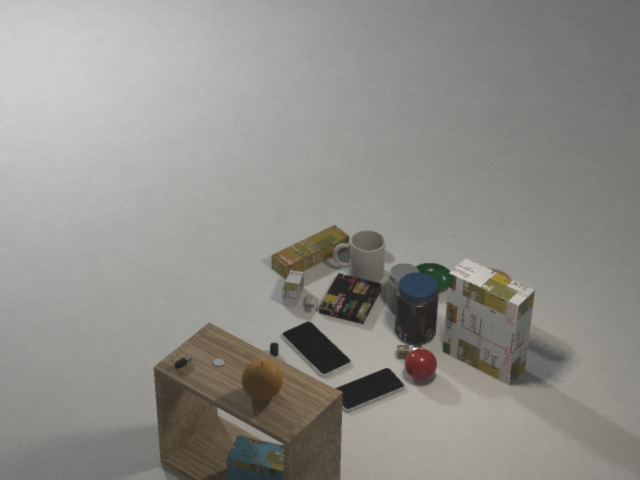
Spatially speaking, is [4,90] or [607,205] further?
[4,90]

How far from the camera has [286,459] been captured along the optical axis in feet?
8.84

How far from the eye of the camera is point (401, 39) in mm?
4205

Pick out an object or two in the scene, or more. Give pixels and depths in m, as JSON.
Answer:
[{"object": "phone", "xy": [370, 389], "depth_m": 3.115}, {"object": "jar", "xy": [416, 308], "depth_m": 3.168}]

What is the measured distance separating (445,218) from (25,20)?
55.34 inches

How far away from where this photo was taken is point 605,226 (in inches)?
140.18

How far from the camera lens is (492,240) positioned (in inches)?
138.37

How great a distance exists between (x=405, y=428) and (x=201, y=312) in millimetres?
541

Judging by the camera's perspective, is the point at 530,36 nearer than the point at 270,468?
No

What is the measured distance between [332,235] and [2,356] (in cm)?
77.2

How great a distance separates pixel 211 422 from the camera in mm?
3030

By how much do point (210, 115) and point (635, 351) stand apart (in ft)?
4.17

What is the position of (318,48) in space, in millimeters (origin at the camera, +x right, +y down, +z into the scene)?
(-4, -513, 4163)

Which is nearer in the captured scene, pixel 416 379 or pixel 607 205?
pixel 416 379

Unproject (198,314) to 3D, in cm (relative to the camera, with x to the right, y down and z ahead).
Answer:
(-25.8, 15.8, 330.2)

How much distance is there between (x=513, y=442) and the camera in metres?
3.01

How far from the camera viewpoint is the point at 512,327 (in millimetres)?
3051

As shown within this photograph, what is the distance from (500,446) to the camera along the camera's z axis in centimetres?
300.5
